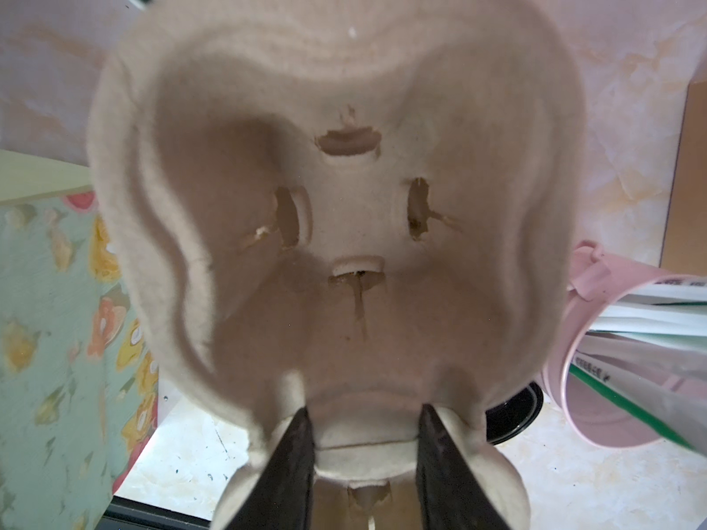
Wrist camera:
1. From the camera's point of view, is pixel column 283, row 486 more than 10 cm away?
No
